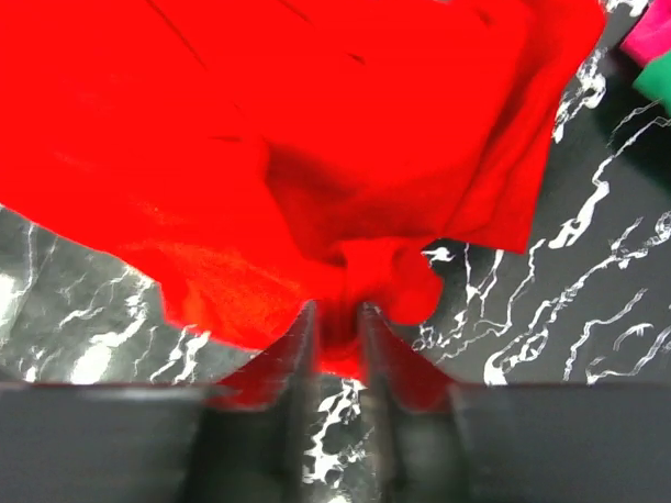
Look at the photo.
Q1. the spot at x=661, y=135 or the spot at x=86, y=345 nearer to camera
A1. the spot at x=661, y=135

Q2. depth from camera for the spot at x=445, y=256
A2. Depth: 29.8 cm.

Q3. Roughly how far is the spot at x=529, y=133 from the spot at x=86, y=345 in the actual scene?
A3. I get 37.0 cm.

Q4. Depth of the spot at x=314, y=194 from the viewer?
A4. 27.6 cm from the camera.

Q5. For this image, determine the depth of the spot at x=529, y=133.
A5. It's about 26.5 cm away.

